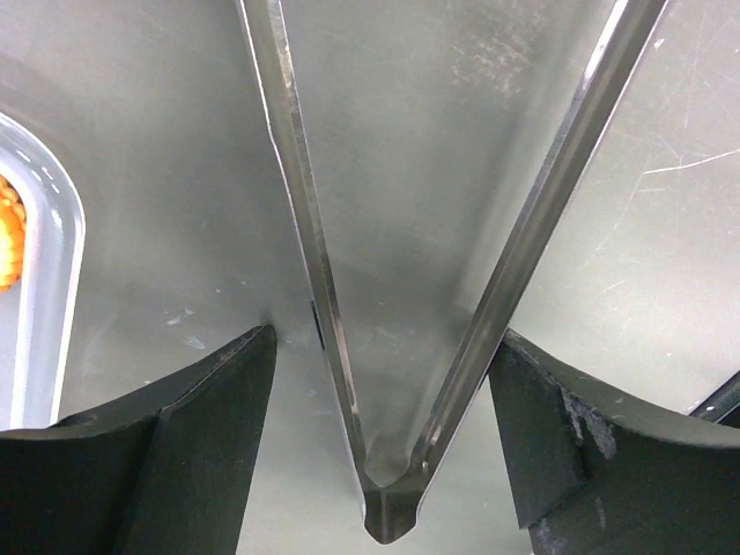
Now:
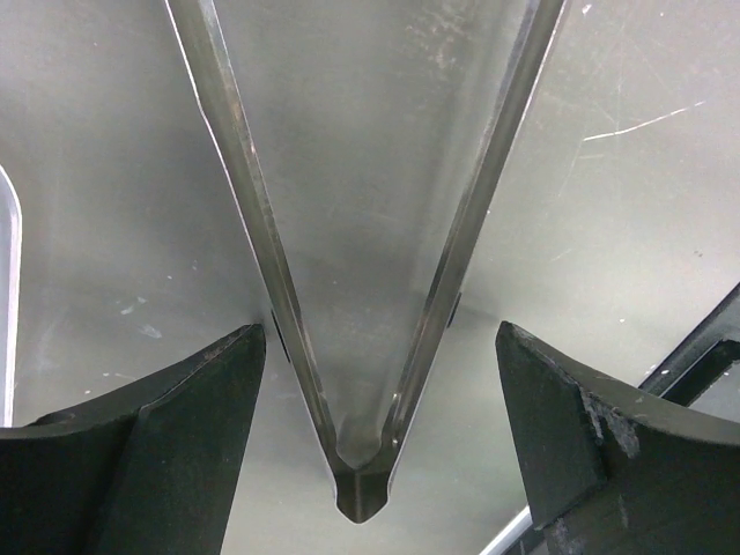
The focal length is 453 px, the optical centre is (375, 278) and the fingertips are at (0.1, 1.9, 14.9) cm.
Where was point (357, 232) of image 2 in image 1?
[408, 255]
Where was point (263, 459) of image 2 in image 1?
[293, 474]
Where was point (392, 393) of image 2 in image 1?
[426, 415]
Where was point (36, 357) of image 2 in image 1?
[82, 363]
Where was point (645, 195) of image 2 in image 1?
[703, 231]
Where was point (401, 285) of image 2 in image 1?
[447, 309]
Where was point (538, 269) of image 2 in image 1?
[587, 299]
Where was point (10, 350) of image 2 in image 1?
[62, 355]
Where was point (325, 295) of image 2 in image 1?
[369, 316]
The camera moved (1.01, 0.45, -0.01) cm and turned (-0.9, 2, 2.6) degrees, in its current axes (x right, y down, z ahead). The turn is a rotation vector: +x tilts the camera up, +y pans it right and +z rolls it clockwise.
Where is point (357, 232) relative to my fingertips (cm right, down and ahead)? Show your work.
Same point in image 1: (408, 255)
Lens distortion: small
With the camera's turn undone = (408, 255) rotated by (0.9, -2, -2.6) degrees = (391, 247)
Shift in x = 391 - 357 = 34 px
Pixels from centre = 391 - 375 = 16 px
Depth = (focal length · move right - pixels from centre · move ahead) / shift = (453 · 1.01 - 16 · (-0.01)) / 34 = (457.53 - (-0.16)) / 34 = 457.69 / 34 = 13.5 cm
Right of the camera = (x - centre x) · depth / focal length = (357 - 375) · 13.5 / 453 = -0.5 cm
Down from the camera = (y - centre y) · depth / focal length = (232 - 278) · 13.5 / 453 = -1.4 cm
From the fingertips = (right, down, depth) - fingertips = (-0.5, -1.4, 13.5) - (0.1, 1.9, 14.9) = (-0.6, -3.3, -1.4) cm
Is that point where the fingertips would close? no
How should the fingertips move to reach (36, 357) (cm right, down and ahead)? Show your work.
Same point in image 1: (82, 363)
Lens distortion: small
With the camera's turn undone = (82, 363) rotated by (0.9, -2, -2.6) degrees = (64, 371)
Shift in x = 64 - 36 = 28 px
Pixels from centre = 64 - 375 = -311 px
Depth = (focal length · move right - pixels from centre · move ahead) / shift = (453 · 1.01 - (-311) · (-0.01)) / 28 = (457.53 - 3.11) / 28 = 454.42 / 28 = 16.2 cm
Right of the camera ≈ -12.3 cm
Down from the camera ≈ 2.9 cm
From the fingertips = (right, down, depth) - fingertips = (-12.3, 2.9, 16.2) - (0.1, 1.9, 14.9) = (-12.4, 1.0, 1.3) cm
Is that point where the fingertips would close? no
